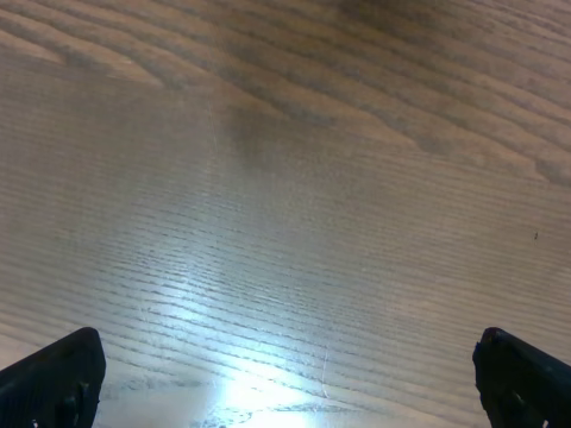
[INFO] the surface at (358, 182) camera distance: 24.6cm
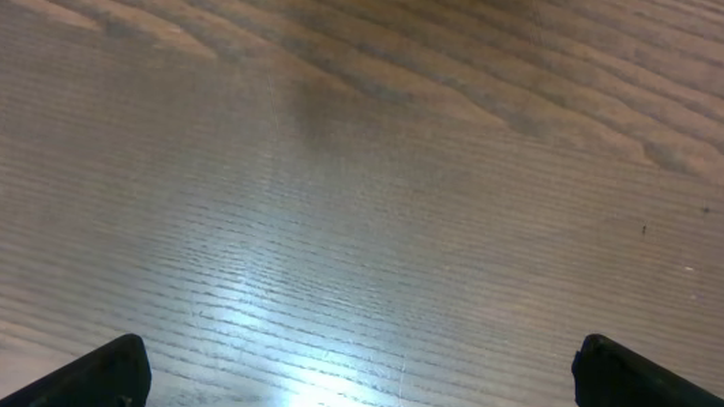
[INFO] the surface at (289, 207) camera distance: 24.6cm
